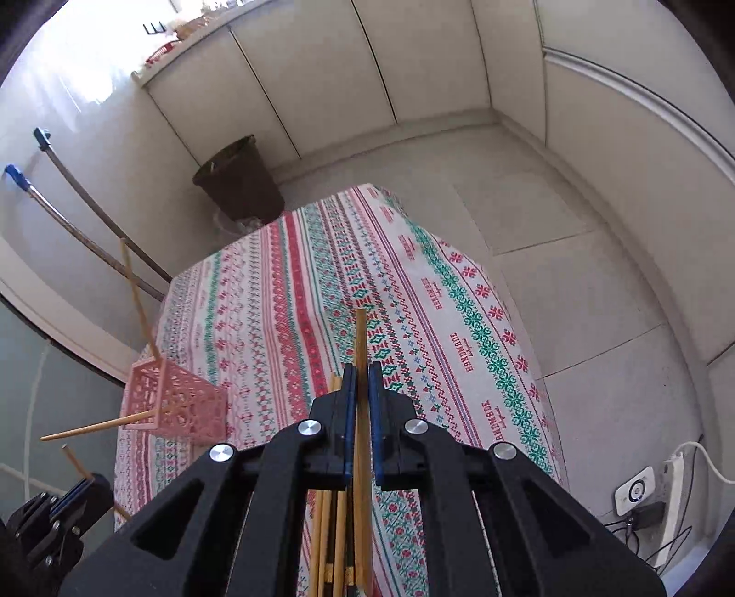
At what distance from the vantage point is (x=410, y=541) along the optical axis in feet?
0.536

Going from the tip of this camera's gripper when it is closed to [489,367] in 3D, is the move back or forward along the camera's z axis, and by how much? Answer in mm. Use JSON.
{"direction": "forward", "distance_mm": 96}

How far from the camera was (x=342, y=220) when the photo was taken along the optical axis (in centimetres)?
39.4

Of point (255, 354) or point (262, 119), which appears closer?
point (255, 354)

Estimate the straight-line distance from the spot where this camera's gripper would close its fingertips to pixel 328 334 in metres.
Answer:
0.170

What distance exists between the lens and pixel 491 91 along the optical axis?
0.777 meters

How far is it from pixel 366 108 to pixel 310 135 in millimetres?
236

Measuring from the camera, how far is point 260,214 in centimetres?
90.4

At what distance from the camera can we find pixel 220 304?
1.239 ft

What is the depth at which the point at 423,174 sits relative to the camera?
846mm

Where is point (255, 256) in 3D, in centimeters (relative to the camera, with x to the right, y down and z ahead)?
(-16.6, -7.3, 41.3)

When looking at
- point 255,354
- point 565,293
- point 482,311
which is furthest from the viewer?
point 565,293

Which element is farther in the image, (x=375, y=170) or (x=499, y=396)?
(x=375, y=170)

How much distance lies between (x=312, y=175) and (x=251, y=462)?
117.1cm

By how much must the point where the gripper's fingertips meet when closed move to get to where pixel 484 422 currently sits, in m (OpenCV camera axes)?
(0.098, 0.060, 0.072)

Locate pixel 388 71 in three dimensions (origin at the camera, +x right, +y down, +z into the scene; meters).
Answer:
(0.092, -0.812, 0.742)

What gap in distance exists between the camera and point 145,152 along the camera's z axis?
25.51 inches

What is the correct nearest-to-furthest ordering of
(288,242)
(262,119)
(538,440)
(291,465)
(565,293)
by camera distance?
(291,465), (538,440), (288,242), (565,293), (262,119)

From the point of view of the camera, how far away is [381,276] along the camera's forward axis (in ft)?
1.009

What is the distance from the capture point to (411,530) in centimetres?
17.0

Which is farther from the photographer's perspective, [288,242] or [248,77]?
[248,77]

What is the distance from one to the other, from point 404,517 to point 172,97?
130.1 centimetres

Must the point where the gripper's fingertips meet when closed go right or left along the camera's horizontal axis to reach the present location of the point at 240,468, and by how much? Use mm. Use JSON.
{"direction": "left", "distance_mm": 35}

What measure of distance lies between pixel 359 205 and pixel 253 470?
1.275 ft

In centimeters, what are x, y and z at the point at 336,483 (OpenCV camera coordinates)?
(-0.7, 4.8, 6.4)

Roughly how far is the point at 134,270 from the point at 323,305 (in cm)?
65.8

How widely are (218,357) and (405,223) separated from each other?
297 millimetres
